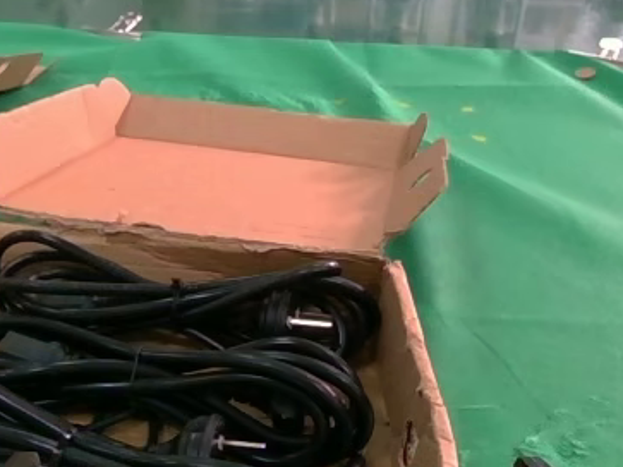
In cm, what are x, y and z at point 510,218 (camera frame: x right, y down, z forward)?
(12.7, -1.0, 44.5)

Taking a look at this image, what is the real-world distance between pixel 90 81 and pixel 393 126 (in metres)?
0.291

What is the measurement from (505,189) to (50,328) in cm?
31.3

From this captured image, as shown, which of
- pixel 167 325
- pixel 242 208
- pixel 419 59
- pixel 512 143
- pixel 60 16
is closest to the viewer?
pixel 167 325

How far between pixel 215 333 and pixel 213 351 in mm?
39

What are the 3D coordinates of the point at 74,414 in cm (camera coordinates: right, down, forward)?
(-10.5, 8.0, 29.5)

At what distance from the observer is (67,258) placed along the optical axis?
13.25 inches

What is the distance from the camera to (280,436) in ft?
0.930

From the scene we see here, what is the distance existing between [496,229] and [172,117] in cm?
25.8

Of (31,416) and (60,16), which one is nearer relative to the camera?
(31,416)

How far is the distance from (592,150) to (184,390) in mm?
380

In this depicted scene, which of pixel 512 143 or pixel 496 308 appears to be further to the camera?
pixel 512 143

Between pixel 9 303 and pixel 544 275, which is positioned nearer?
pixel 9 303

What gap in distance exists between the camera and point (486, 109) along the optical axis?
577 mm

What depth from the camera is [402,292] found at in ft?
1.041

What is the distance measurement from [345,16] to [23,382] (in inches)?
108.85

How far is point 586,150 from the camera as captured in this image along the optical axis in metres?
0.522

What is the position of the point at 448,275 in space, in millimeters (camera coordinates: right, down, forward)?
(78, 24, 395)

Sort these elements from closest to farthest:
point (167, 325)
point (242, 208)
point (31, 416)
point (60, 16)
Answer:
point (31, 416) < point (167, 325) < point (242, 208) < point (60, 16)

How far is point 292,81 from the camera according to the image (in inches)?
24.07

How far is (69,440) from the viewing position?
0.256 m

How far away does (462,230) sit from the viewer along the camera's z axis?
432 millimetres

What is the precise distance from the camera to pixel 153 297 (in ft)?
1.059
